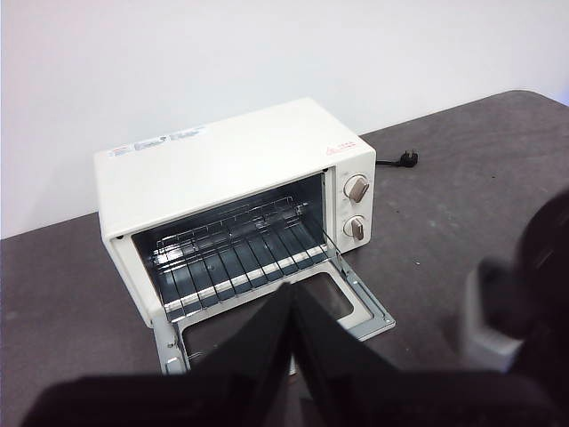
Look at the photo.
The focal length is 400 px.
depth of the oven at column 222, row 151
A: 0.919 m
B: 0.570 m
B
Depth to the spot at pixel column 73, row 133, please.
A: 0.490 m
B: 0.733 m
B
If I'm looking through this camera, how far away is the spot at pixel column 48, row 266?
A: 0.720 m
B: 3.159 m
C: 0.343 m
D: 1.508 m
A
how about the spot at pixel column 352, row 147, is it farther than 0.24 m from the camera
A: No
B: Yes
B
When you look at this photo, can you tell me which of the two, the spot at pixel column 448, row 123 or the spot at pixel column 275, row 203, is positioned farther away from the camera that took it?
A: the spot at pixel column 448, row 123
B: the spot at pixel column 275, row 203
A
